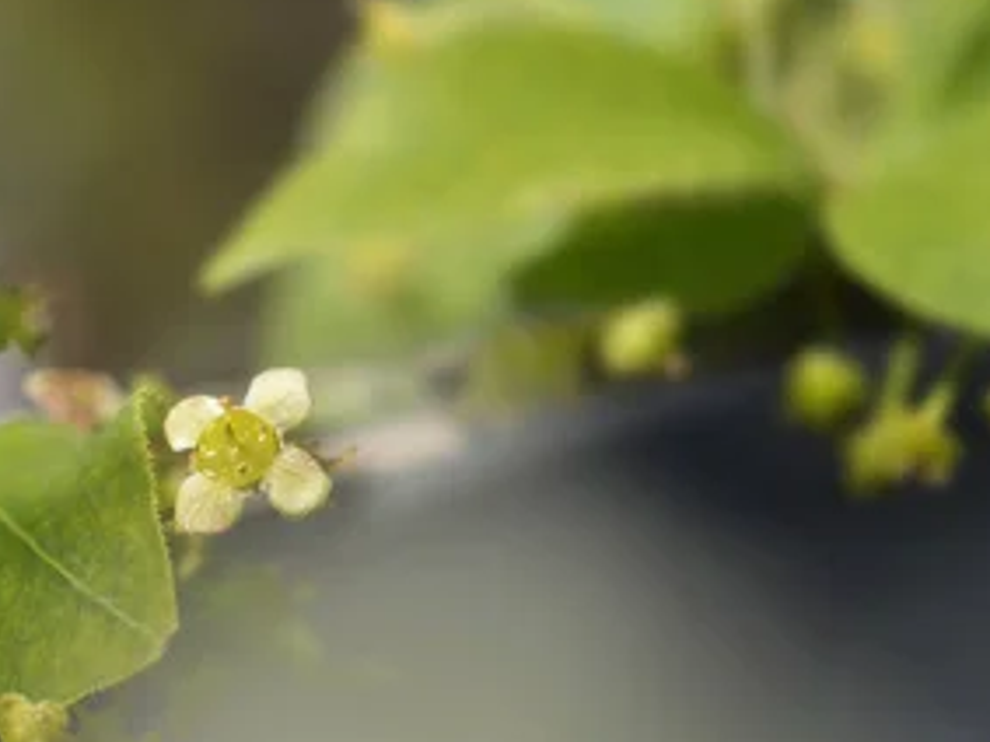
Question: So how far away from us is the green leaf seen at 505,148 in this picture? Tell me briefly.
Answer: That's 21.6 centimetres.

